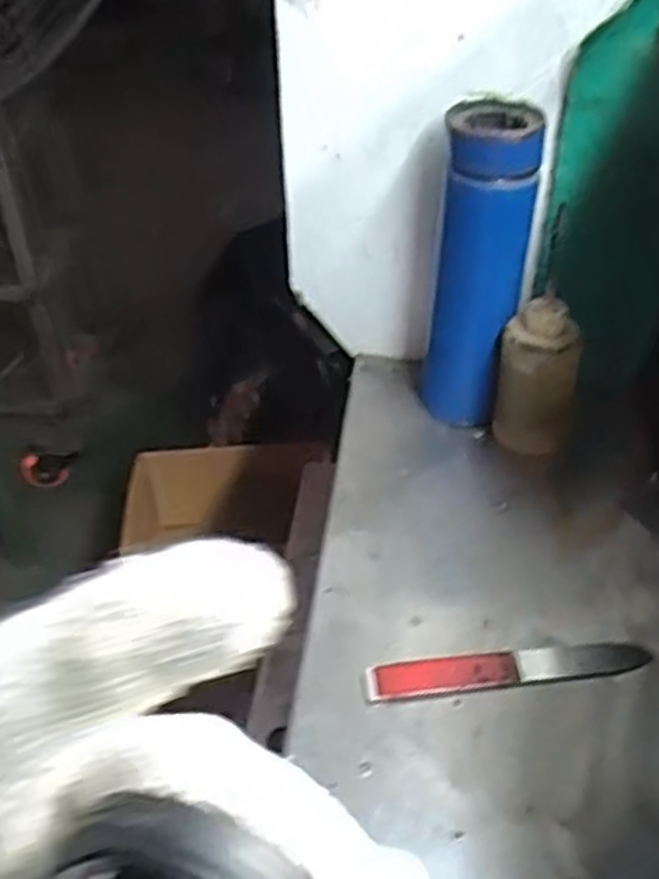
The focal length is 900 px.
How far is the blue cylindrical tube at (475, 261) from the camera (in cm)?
63.6
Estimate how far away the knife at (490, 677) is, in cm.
52.0
